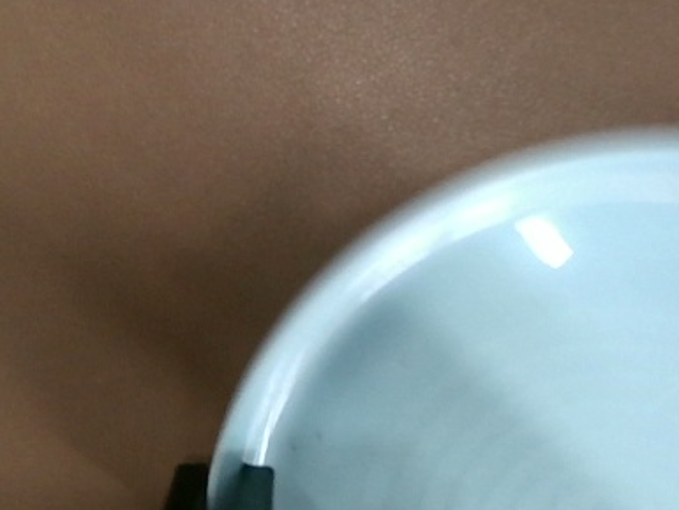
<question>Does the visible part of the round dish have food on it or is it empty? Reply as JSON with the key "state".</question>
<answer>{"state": "empty"}</answer>
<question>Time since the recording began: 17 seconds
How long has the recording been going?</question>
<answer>17 seconds</answer>
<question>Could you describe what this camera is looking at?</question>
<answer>A pale bluish-white, glossy round dish with a raised rim fills the lower right of the view, resting on a plain brown surface. Light reflects off the dish, and a dark gripper tip shows on either side of its rim at the bottom edge. The picture is a bit blurry and there is a soft shadow to the left of the dish.</answer>
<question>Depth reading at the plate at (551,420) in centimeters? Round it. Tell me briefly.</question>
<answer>Looks like 15 cm.</answer>
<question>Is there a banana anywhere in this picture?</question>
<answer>No, there isn't one.</answer>
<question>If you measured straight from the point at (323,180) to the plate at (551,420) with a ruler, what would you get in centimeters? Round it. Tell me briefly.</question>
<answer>Somewhere around 7 cm.</answer>
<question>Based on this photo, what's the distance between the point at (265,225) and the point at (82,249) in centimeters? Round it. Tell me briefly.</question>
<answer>Straight line: 4 cm.</answer>
